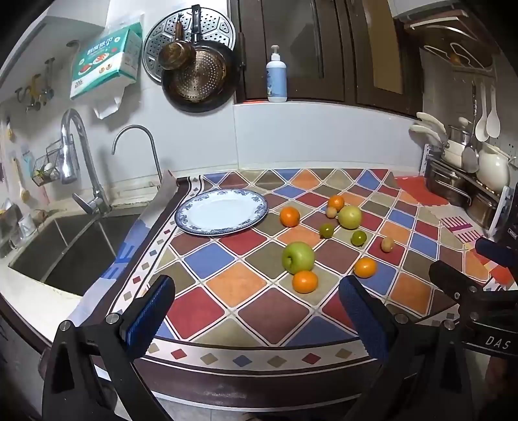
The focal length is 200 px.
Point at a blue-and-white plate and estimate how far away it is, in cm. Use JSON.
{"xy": [216, 212], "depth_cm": 46.6}
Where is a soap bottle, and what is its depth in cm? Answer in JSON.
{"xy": [275, 69], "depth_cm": 44.7}
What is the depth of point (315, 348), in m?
0.185
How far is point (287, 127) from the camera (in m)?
0.539
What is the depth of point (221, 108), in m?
0.503
